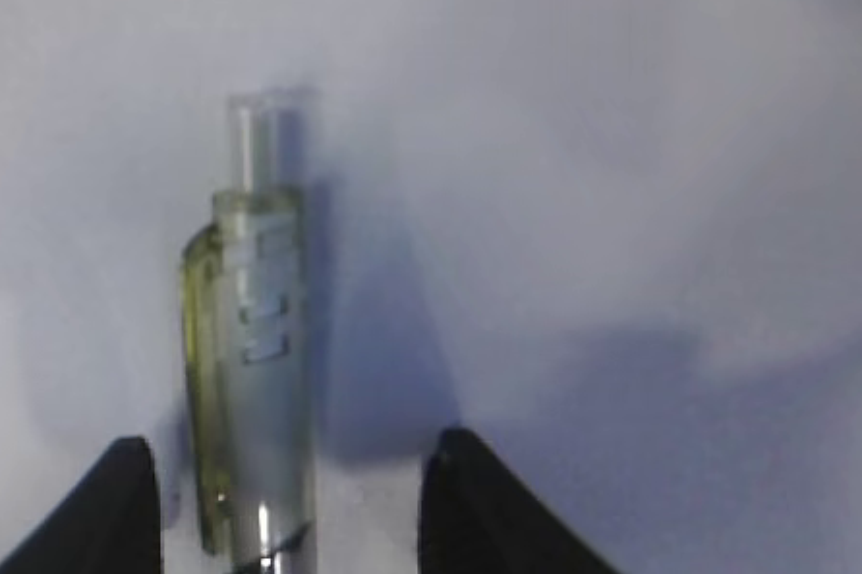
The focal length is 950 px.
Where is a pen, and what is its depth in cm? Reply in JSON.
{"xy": [242, 269], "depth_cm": 11.1}
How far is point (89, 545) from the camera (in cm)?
9.0
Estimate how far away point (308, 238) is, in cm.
11.5
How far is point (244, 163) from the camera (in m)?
0.115
